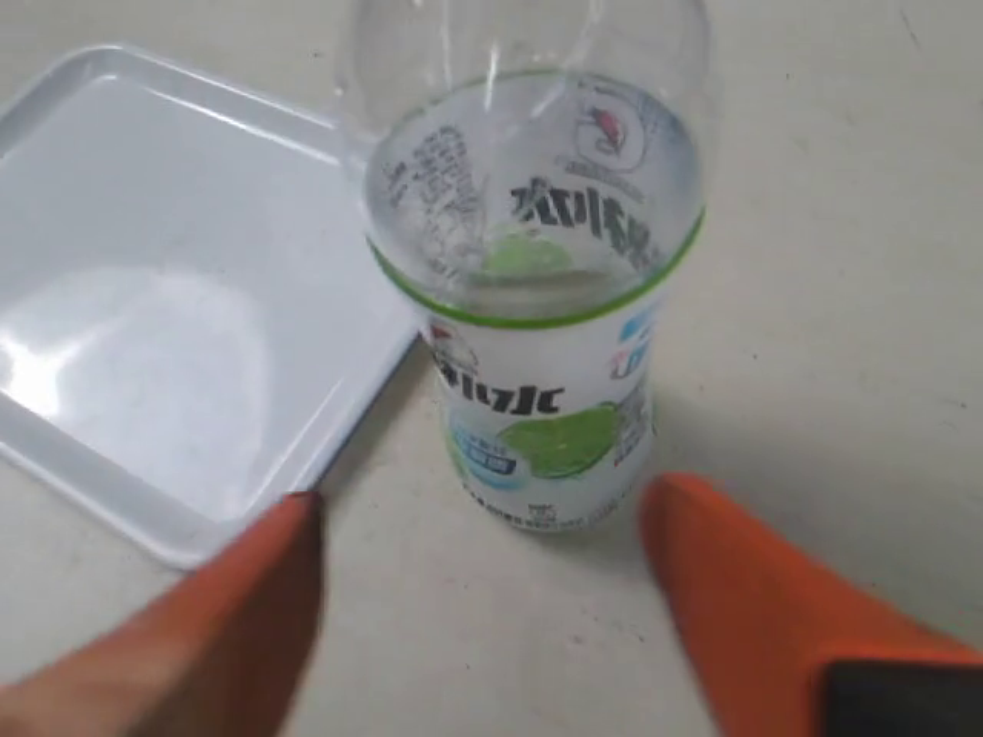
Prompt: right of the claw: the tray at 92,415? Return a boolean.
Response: False

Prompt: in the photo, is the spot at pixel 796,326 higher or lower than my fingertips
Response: Higher

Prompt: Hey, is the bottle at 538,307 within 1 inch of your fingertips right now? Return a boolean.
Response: False

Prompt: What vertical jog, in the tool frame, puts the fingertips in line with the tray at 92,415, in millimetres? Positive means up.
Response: -63

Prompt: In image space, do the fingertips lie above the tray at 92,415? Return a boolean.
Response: False

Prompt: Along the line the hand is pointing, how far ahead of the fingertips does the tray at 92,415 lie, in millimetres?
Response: 179

